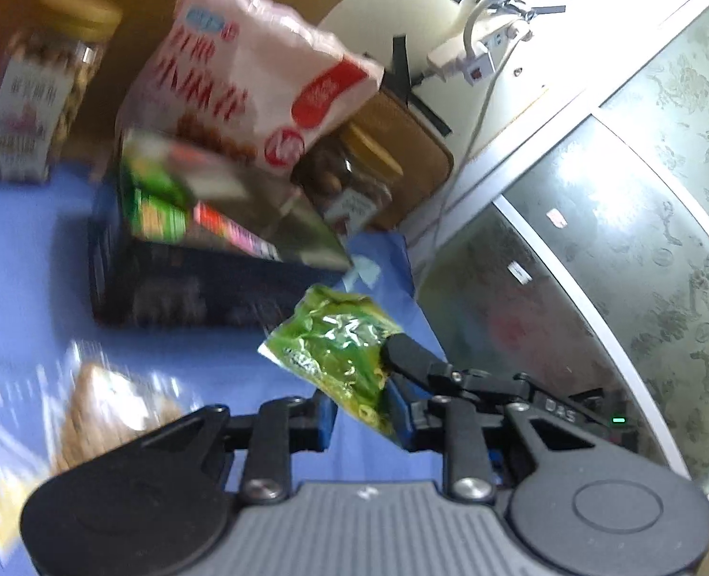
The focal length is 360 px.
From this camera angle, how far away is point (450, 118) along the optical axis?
0.50m

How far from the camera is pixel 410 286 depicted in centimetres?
57.8

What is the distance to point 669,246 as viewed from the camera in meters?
0.40

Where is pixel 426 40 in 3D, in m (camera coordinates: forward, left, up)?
(0.366, -0.088, 0.317)

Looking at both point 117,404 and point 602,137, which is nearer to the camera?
point 117,404

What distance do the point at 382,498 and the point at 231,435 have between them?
45 mm

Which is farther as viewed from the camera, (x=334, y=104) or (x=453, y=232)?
(x=453, y=232)

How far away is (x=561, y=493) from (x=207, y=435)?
7.7 cm

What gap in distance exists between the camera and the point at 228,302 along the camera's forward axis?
24.2 centimetres

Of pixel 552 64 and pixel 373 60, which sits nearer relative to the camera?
pixel 373 60

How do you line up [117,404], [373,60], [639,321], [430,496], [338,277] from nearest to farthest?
[430,496], [117,404], [338,277], [373,60], [639,321]

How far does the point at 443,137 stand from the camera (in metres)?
0.53

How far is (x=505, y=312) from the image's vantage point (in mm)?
561

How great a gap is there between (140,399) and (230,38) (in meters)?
0.27

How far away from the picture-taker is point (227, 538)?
45 mm

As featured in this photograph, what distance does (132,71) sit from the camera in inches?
9.54

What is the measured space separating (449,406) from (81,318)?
21.7 cm

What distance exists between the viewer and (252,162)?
31.3 centimetres

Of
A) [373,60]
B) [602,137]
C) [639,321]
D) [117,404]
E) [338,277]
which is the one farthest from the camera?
[602,137]

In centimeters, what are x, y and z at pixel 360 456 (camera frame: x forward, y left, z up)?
(26.9, -0.4, -13.9)

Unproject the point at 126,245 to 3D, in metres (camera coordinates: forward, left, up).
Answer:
(0.158, 0.120, 0.023)

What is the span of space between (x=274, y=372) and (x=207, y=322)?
66 mm

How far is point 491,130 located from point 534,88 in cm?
12.4
